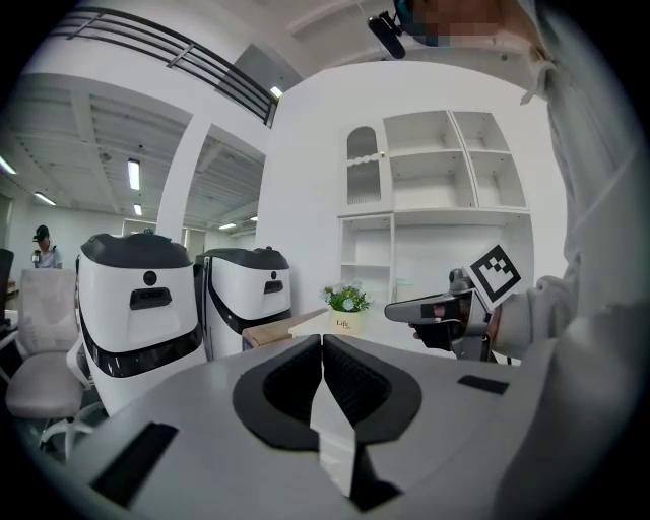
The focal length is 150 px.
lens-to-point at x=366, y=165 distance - 0.7 metres
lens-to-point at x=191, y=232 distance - 4.4 metres
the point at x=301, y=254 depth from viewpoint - 1.2 metres
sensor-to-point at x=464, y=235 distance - 0.7 metres
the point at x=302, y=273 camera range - 1.2 metres
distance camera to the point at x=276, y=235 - 1.4 metres
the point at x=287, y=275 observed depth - 1.1 metres
